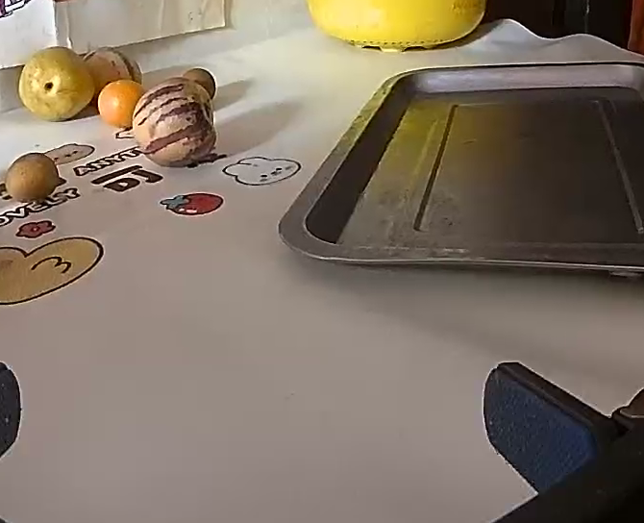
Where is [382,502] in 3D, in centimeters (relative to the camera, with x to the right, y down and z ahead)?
(1.6, 6.3, 18.0)

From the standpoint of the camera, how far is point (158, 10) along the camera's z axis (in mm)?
590

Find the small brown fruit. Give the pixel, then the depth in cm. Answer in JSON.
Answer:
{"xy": [31, 177], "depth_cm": 35.1}

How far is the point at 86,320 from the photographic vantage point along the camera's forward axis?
0.848 feet

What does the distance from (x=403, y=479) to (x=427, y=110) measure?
33.3cm

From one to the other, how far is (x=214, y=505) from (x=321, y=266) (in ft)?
0.43

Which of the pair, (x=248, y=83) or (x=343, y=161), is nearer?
(x=343, y=161)

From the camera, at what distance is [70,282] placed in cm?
28.4

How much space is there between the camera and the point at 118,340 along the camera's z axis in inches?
9.77

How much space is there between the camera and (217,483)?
0.614ft

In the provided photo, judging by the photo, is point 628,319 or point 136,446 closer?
point 136,446

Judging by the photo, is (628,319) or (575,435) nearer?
(575,435)

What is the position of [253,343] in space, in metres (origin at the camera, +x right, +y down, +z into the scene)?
(-0.023, 0.028, 0.245)

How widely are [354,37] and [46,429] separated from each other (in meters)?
0.51

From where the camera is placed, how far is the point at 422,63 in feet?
1.96

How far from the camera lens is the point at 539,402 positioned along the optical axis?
0.11m

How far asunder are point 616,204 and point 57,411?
0.26 meters

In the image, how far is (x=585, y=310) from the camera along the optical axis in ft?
0.83
